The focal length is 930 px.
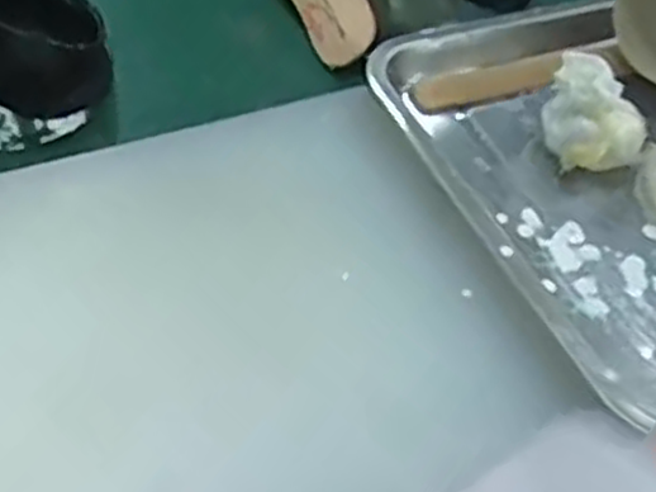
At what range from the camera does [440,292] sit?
46.0cm

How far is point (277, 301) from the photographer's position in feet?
1.499

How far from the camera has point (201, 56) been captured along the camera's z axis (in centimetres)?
64.9

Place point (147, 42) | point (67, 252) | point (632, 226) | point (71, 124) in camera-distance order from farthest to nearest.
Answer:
point (147, 42) → point (71, 124) → point (632, 226) → point (67, 252)

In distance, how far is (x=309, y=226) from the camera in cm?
47.6

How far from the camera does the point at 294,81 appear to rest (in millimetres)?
638

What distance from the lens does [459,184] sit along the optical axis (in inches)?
19.45

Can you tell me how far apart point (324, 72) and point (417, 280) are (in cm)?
22.8

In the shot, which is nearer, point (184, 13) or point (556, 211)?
point (556, 211)

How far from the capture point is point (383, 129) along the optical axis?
1.688ft

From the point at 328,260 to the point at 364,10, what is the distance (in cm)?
24.0

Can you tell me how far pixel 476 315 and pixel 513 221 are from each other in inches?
3.06

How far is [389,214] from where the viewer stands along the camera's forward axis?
482 millimetres

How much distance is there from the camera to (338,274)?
1.533ft

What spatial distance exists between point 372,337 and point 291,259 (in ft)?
0.194

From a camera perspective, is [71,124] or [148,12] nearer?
[71,124]

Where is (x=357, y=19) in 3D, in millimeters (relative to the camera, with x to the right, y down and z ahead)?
(20, -154, 640)

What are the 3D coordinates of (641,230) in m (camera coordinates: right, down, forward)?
(0.163, -0.008, 0.506)

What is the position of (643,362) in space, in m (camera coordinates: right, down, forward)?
(0.147, 0.054, 0.453)

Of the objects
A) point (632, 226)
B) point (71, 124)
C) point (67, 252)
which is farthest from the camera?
point (71, 124)

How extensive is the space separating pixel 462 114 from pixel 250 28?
0.186 meters

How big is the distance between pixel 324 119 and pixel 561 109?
12.8cm

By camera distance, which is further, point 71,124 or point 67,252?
point 71,124
